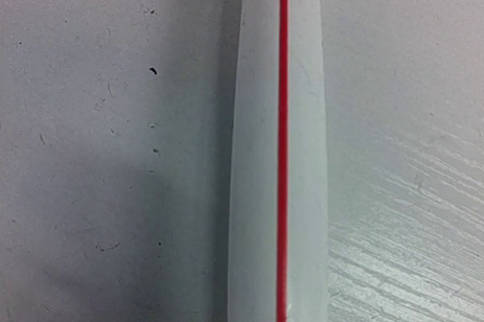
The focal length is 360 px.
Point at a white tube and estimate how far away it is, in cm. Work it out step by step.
Location: (258, 217)
Edge pixels: (230, 213), (326, 213)
Size in the image = 326 - 230 = 96 px
Physical size ≈ 2.3 cm
Depth = focal length * physical size / size in the image = 360 * 2.3 / 96 = 8.6 cm
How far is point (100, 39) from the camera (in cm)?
11.2
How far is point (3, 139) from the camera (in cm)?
10.4
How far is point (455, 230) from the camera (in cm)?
10.5
